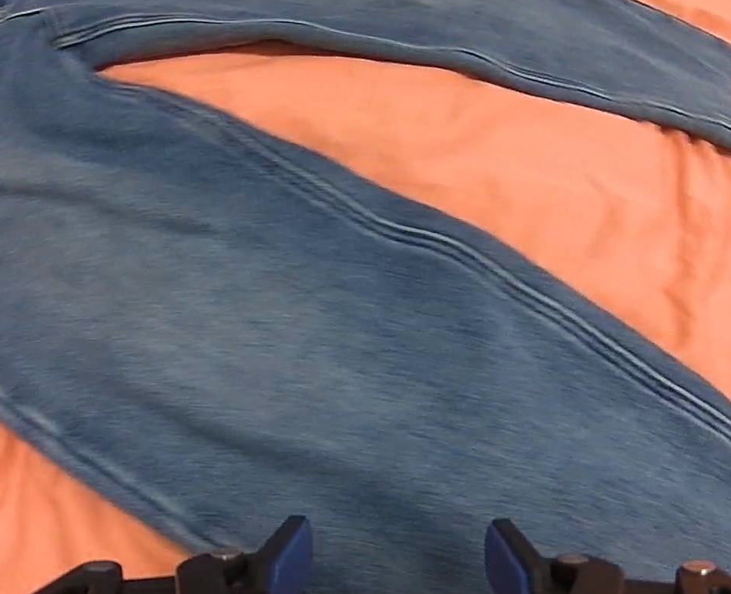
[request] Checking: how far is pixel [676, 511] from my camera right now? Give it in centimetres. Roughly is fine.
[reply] approximately 21cm
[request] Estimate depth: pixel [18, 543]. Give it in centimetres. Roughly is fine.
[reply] approximately 19cm
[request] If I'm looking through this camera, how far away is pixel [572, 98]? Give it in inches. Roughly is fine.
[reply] approximately 14in
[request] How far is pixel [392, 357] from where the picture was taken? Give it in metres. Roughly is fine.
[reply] approximately 0.23m
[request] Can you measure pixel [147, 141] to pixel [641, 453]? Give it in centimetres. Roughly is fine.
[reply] approximately 28cm
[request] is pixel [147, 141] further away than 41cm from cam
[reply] no
